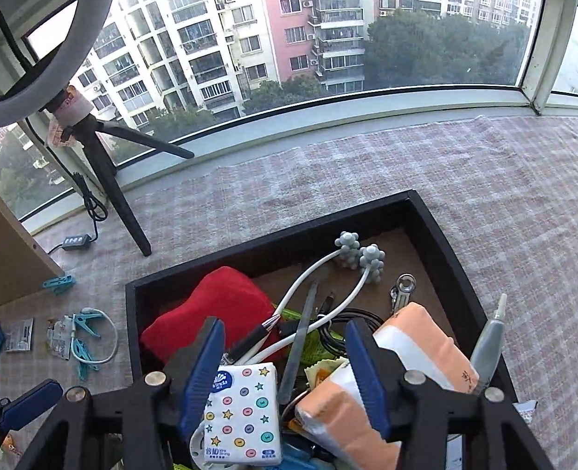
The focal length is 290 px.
Question: Could you estimate how far the spot at 282,293 is from the camera?
Answer: Roughly 0.287 metres from the viewpoint.

Question: Could you estimate how far the spot at 215,204 is from the camera?
Answer: Roughly 0.363 metres from the viewpoint.

Question: Could you estimate how far the spot at 291,101 is from the camera?
Answer: Roughly 0.405 metres from the viewpoint.

Question: Could you estimate how far the spot at 350,159 is from the camera?
Answer: Roughly 0.374 metres from the viewpoint.

